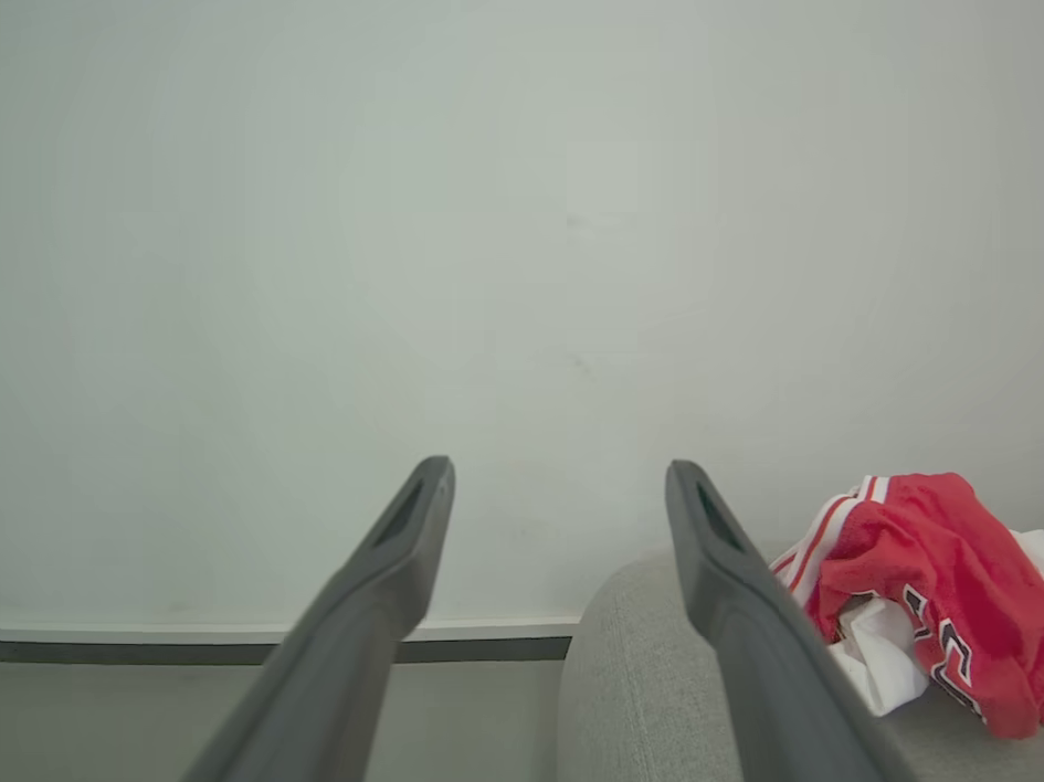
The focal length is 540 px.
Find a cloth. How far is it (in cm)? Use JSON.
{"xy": [1005, 605], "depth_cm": 23.4}
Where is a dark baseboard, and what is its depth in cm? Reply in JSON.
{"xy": [107, 650], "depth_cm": 74.5}
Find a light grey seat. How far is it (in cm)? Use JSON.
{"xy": [642, 714], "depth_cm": 32.2}
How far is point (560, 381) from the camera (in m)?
0.63
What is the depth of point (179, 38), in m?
0.49
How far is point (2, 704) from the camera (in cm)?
68.7
